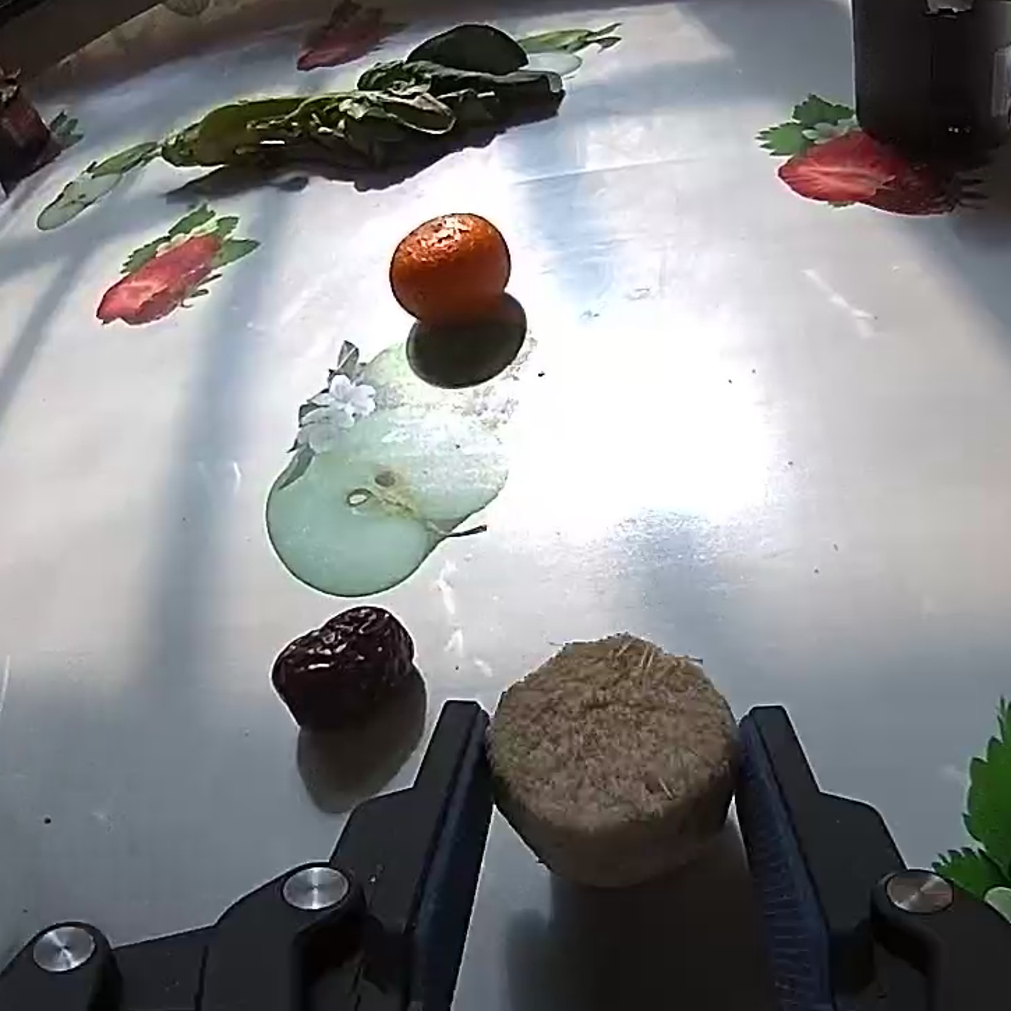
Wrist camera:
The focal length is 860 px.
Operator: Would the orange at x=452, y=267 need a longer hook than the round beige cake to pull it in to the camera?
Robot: Yes.
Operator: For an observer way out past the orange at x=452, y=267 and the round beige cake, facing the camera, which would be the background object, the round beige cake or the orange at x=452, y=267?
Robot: The round beige cake.
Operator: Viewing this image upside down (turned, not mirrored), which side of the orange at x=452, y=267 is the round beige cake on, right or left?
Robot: Left.
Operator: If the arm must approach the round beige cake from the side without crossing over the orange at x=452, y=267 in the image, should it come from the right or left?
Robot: Right.
